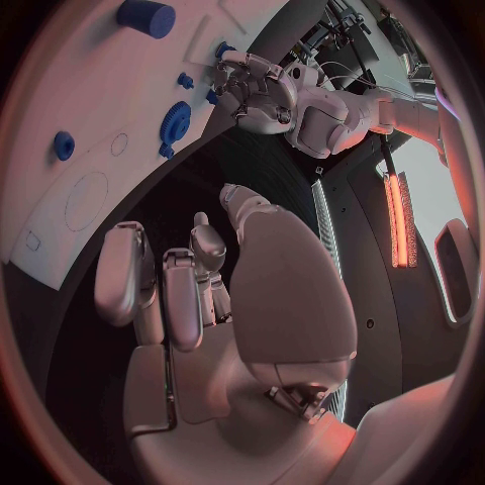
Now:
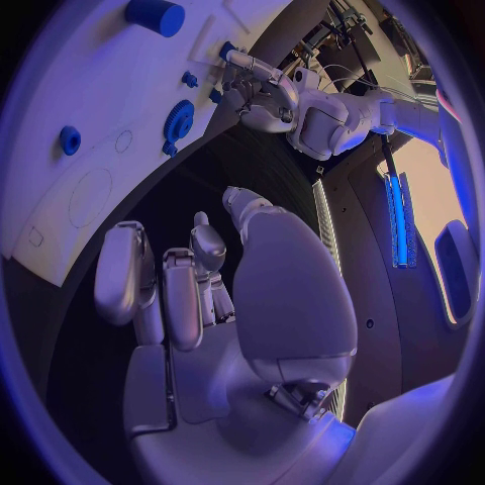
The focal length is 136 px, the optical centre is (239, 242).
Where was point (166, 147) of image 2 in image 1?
[162, 149]
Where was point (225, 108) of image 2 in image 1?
[222, 111]
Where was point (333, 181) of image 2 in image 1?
[333, 181]
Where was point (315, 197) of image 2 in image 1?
[314, 197]
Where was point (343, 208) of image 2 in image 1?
[342, 208]
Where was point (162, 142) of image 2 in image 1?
[158, 145]
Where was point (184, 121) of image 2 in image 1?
[180, 123]
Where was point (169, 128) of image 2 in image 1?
[165, 130]
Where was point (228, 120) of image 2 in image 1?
[225, 122]
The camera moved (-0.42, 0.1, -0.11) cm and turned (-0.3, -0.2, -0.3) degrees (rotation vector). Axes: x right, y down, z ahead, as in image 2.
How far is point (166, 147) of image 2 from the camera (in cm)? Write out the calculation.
Match in image 1: (162, 149)
Lens distortion: too large to triangulate
Estimated depth ≈ 19.0 cm
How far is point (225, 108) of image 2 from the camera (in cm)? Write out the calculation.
Match in image 1: (222, 111)
Lens distortion: small
Corrected for the turn = (222, 111) rotated by (0.3, 0.2, 0.3) degrees = (223, 110)
Disparity in x = 223 - 225 = -2 px, too small to triangulate
Estimated depth ≈ 35.4 cm
